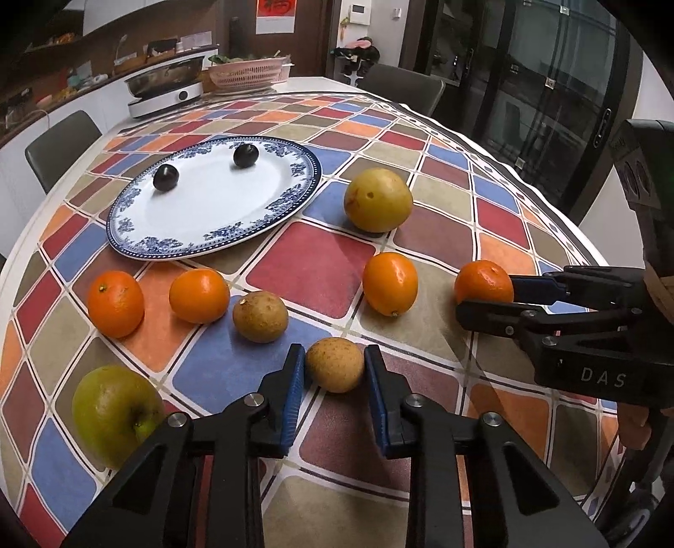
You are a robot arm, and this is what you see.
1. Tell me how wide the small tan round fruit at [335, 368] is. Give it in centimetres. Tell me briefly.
Close to 2.5 cm.
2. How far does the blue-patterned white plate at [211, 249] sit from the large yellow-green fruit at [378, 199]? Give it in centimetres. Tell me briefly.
Estimated: 11.2 cm.
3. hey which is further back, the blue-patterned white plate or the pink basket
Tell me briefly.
I'd go with the pink basket.
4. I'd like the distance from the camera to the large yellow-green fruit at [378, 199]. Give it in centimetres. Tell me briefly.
Depth: 16.0 cm.
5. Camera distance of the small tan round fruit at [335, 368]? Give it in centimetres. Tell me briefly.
That's 10.4 cm.
